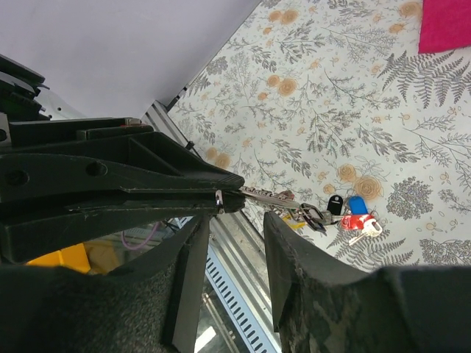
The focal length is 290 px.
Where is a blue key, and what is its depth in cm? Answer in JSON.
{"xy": [357, 204], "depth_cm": 44.1}
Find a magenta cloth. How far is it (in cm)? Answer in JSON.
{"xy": [445, 31], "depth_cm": 43.4}
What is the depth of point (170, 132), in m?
0.727
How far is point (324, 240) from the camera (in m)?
0.456
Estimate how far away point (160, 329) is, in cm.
6.3
